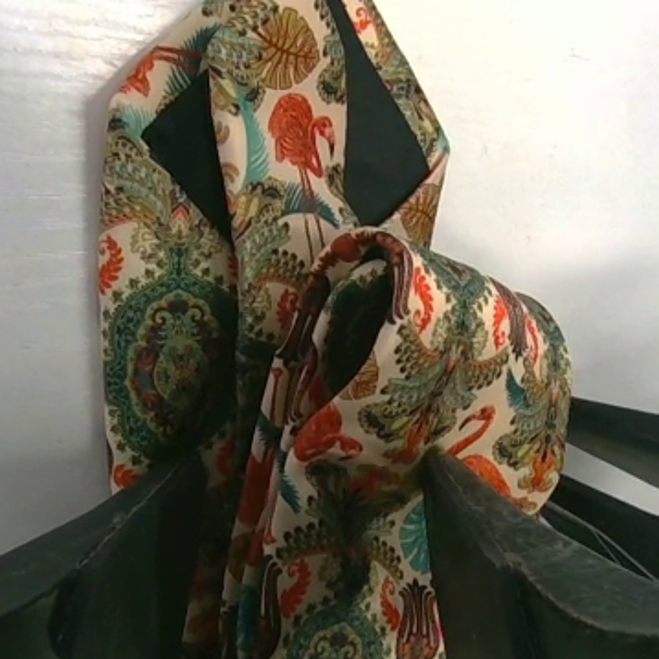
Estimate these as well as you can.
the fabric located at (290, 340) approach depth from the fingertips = 0.7 centimetres
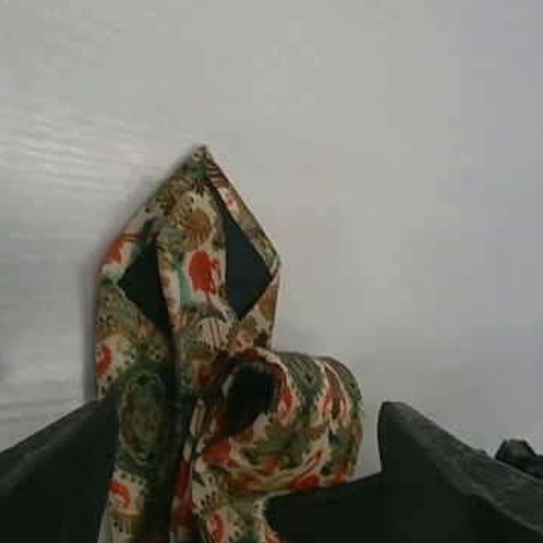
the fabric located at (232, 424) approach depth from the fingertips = 2.1 centimetres
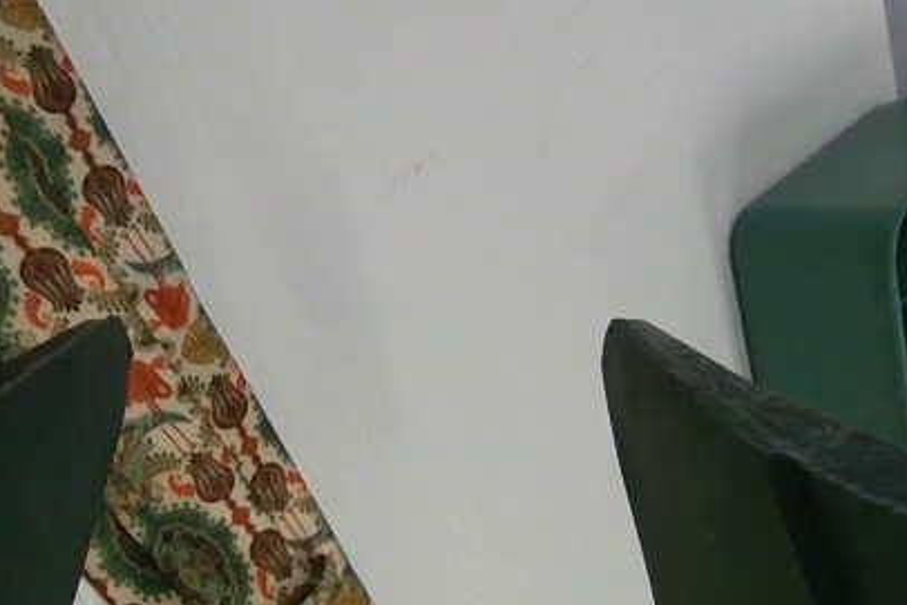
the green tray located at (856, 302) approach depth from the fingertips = 14.7 centimetres
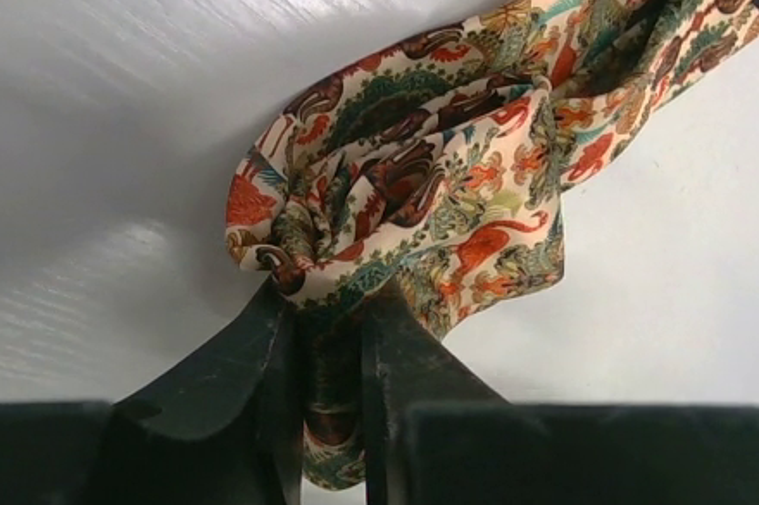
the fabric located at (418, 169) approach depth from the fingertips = 0.8 centimetres
